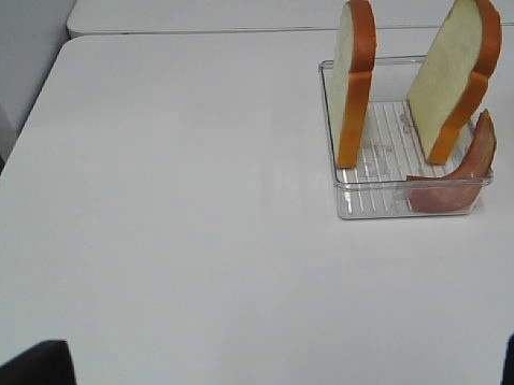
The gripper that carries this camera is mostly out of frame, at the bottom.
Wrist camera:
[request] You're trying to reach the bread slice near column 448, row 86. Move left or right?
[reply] Right
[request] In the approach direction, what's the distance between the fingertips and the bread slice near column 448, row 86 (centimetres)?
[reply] Around 40.6 centimetres
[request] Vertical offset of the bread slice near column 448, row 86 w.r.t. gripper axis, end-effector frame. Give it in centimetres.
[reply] Up: 2.5 centimetres
